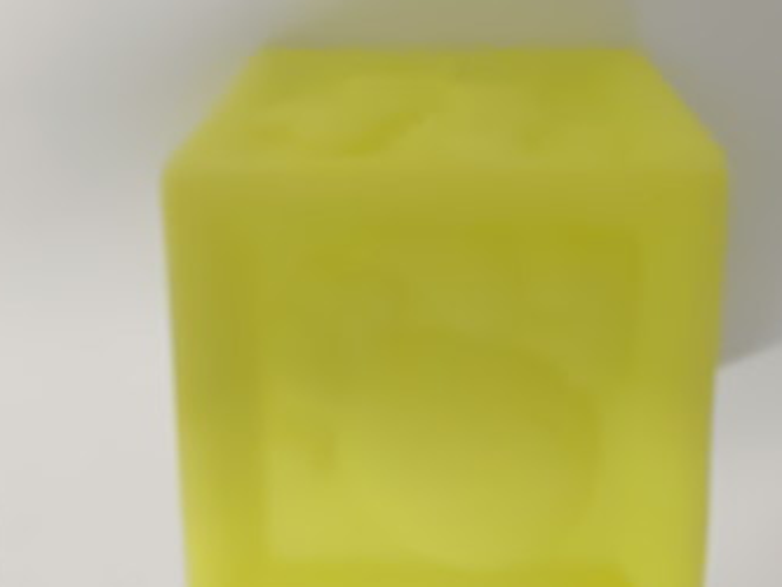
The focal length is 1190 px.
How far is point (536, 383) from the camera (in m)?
0.120
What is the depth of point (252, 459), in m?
0.122
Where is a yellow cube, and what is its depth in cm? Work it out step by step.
Pixel: (449, 257)
Endpoints: (177, 346), (715, 346)
Span in the image = 715 - 177 = 538 px
Actual span: about 5.4 cm
Distance from the camera = focal length * actual span / span in the image = 1190 * 5.4 / 538 = 11.9 cm
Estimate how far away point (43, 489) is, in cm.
18.4
